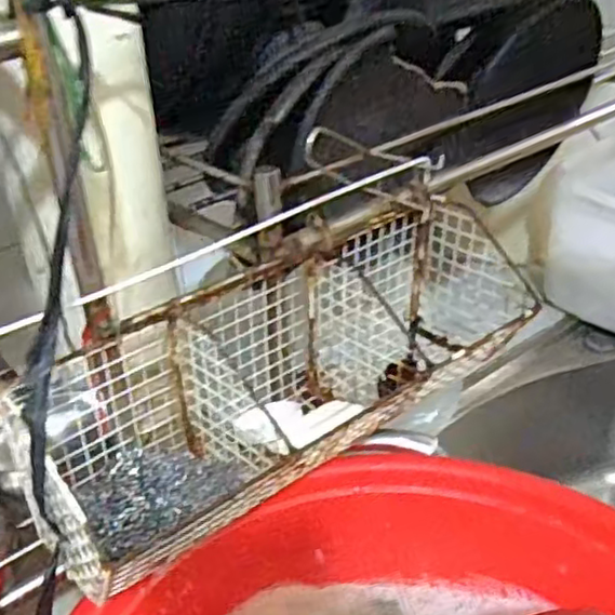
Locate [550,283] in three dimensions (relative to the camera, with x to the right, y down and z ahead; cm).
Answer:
(32.2, -2.7, 102.8)

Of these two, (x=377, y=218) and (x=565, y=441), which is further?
(x=565, y=441)

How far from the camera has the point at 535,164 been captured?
0.74 meters

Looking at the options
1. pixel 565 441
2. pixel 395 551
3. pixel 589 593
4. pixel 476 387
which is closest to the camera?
pixel 589 593

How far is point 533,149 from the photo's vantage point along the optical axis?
0.72 metres

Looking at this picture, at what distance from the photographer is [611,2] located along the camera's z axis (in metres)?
1.16

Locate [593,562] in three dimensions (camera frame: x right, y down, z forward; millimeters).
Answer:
(199, 178, 508)

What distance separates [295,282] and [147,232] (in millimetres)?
119

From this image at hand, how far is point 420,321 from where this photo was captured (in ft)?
2.10

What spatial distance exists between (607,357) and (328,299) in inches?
23.36

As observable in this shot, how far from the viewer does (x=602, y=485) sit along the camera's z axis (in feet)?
3.43

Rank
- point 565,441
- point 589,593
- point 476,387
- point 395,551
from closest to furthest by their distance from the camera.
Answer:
point 589,593 → point 395,551 → point 476,387 → point 565,441

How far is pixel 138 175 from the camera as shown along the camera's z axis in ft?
1.74

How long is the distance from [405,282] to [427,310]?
3.1cm

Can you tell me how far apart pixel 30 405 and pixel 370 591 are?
0.35 m

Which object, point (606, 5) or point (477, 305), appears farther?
point (606, 5)

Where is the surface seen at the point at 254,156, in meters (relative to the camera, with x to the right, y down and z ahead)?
(-0.038, -0.103, 0.529)

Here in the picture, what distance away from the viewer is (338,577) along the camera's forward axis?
23.02 inches

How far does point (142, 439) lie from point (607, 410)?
29.26 inches

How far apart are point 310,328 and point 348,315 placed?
0.04 meters

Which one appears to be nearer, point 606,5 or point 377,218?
point 377,218

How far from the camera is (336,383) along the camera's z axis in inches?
22.64

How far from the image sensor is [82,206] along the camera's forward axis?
1.317ft
